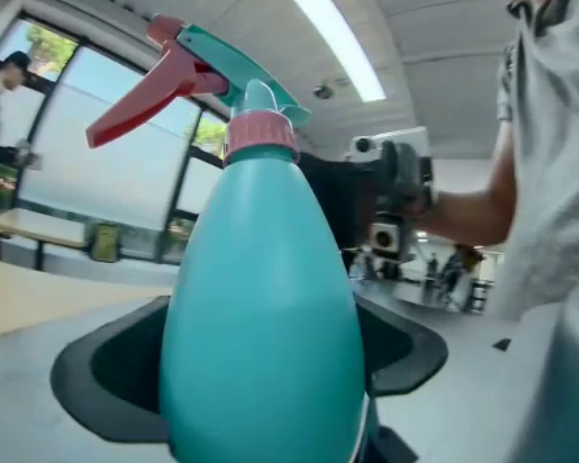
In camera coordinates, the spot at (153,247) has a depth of 6.9 ft.
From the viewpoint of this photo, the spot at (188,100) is 6.5 ft away.
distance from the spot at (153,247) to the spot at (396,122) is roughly 11.6 ft
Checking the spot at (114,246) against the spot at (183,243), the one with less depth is the spot at (114,246).
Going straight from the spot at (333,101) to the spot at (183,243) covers 8.8 ft.
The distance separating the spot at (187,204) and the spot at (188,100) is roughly 4.6 ft.
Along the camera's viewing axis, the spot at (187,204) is 7.6 ft out.
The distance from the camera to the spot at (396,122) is 7.5 ft.
